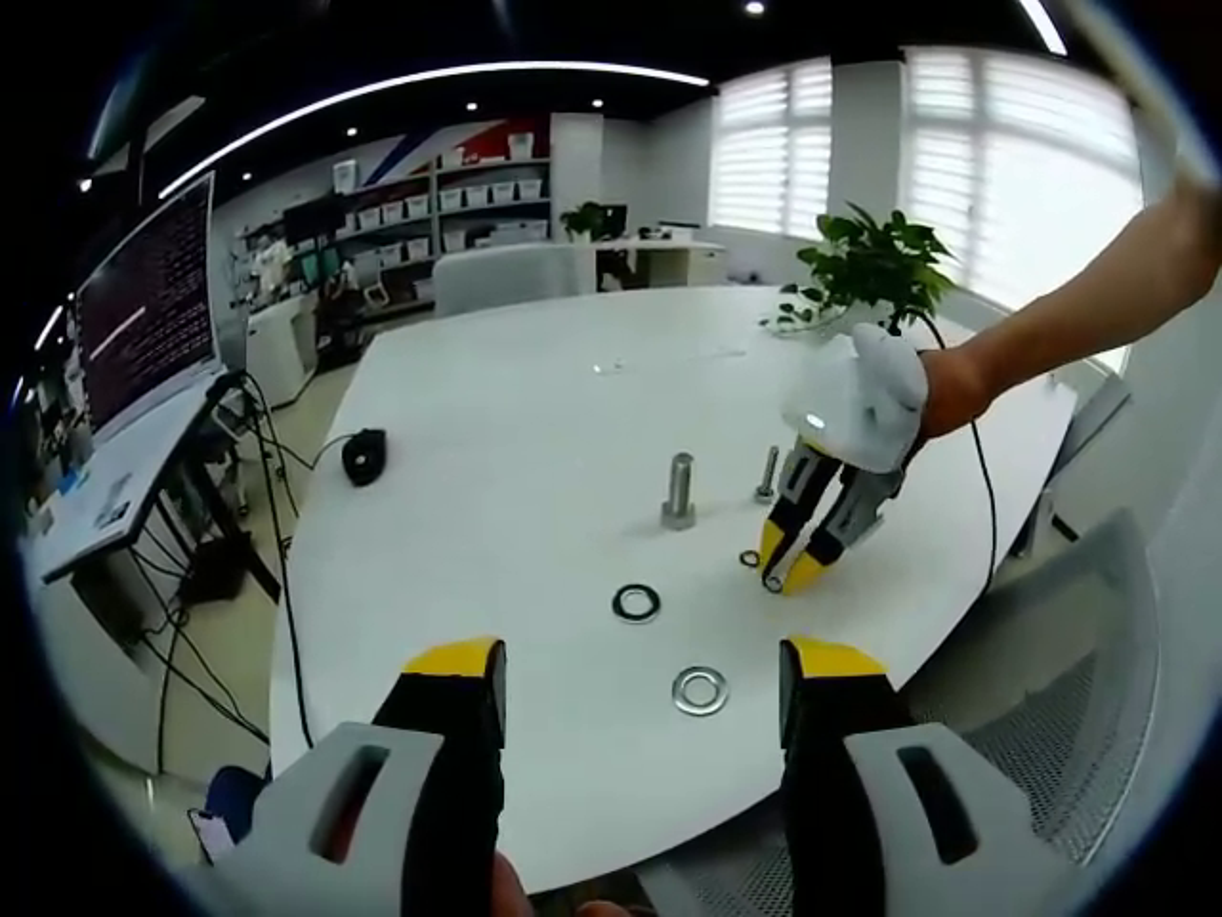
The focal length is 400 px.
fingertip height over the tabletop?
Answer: around 14.0 cm
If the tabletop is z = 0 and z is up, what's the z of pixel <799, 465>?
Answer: around 9.5 cm
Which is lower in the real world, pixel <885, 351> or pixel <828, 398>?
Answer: pixel <828, 398>
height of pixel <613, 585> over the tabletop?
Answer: around 0.0 cm
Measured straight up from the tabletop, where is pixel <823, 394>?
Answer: around 17.2 cm
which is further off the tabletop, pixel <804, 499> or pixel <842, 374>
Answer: pixel <842, 374>
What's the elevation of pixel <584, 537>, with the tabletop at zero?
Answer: around 0.0 cm
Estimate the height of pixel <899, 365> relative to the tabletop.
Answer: around 20.2 cm
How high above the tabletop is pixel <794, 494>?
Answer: around 7.5 cm
